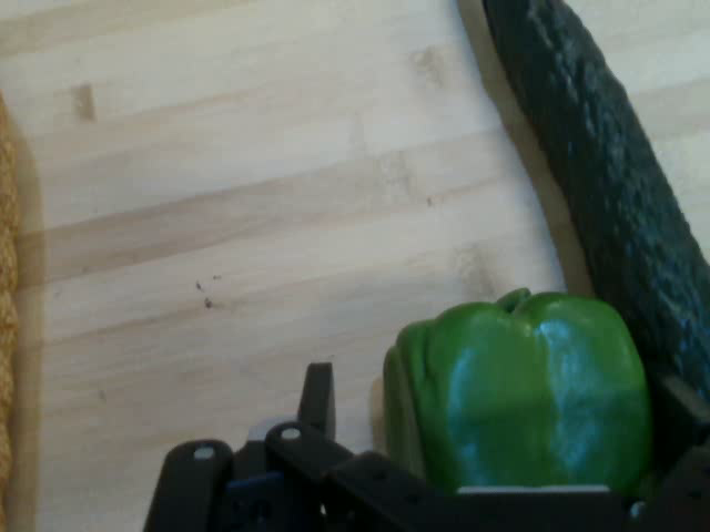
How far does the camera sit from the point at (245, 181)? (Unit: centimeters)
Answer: 27.9 centimeters
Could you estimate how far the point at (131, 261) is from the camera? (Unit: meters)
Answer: 0.268 meters
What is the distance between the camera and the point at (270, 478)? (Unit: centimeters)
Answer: 12.3 centimeters
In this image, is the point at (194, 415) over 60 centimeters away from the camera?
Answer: no
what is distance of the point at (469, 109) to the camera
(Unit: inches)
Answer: 11.2 inches
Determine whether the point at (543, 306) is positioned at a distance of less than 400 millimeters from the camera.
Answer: yes
